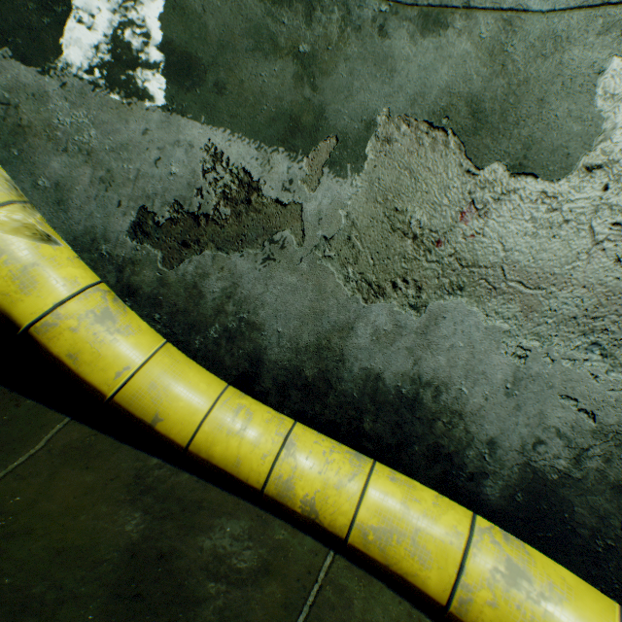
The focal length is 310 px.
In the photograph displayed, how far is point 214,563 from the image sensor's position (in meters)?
1.42

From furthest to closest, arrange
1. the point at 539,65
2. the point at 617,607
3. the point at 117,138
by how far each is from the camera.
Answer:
the point at 117,138 > the point at 539,65 > the point at 617,607

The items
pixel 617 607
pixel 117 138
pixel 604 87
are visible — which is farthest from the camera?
pixel 117 138

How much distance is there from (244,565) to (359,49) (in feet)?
9.14

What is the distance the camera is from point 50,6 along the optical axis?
178 centimetres

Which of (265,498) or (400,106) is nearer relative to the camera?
(265,498)

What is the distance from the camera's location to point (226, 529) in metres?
1.56

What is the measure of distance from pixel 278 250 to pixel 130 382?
3.63 ft

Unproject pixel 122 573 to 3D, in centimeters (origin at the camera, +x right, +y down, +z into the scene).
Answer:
(-79, 111, 131)

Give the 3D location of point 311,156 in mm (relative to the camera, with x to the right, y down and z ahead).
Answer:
(3, -952, 1922)

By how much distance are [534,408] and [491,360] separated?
11.1 inches

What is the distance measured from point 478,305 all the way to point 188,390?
1588mm

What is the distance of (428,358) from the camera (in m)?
1.75

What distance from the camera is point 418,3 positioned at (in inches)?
66.8

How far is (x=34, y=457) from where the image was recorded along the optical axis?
1604mm

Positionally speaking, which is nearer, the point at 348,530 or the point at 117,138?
the point at 348,530

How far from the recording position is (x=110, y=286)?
80.8 inches

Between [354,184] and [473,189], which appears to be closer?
[473,189]

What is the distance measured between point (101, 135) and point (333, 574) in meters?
2.76

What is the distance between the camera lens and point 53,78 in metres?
1.85

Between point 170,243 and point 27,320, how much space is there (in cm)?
88

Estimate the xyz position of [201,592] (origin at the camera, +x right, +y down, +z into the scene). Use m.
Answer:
(-0.47, 1.20, 1.32)

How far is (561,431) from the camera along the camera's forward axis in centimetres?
143
